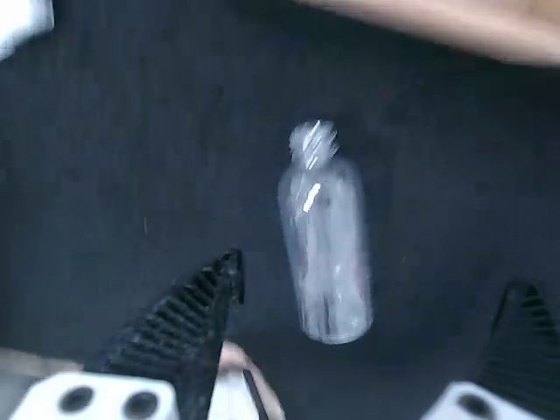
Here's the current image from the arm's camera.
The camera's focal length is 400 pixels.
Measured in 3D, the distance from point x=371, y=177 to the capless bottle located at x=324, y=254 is 51 millimeters.
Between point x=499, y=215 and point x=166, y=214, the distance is 185 millimeters.
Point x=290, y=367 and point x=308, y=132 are 160 millimeters apart.
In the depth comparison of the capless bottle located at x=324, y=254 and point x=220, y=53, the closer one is point x=220, y=53.
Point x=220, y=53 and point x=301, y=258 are 119 millimeters apart.
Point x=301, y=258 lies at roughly 231 millimeters from the camera.
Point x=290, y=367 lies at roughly 267 millimeters from the camera.
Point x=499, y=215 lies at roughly 219 millimeters from the camera.
